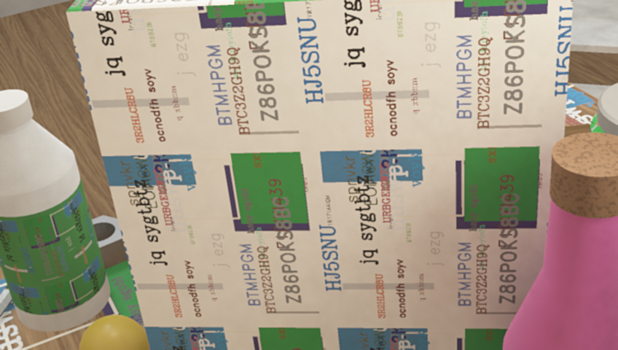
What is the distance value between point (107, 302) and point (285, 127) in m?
0.328

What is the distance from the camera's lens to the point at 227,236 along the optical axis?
39.5 centimetres

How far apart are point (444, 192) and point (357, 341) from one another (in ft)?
0.299

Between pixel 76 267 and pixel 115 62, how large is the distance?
11.12 inches

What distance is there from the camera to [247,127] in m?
0.364

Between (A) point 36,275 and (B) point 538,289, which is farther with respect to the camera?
(A) point 36,275

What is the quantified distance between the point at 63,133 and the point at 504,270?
2144mm

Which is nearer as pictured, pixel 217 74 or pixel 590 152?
pixel 590 152

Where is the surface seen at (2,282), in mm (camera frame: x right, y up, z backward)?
(-226, -79, -673)

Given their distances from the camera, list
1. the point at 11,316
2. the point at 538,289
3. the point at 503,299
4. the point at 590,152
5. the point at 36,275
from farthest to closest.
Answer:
the point at 11,316, the point at 36,275, the point at 503,299, the point at 538,289, the point at 590,152

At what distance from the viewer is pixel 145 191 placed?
0.386 metres

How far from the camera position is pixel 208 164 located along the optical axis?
37.5cm

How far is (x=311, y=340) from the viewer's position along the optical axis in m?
0.422

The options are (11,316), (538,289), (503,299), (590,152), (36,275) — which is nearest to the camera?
(590,152)

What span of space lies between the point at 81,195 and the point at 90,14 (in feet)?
0.900

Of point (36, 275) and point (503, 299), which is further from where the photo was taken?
point (36, 275)

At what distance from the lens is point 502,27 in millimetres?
329

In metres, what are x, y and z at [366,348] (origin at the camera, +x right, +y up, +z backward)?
(0.027, -0.080, -0.421)

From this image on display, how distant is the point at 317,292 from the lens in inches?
15.99

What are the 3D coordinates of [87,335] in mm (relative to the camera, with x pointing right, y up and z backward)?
(-135, -97, -555)

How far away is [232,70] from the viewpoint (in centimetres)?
35.1

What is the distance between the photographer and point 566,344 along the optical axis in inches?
13.40

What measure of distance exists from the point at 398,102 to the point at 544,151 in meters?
0.060
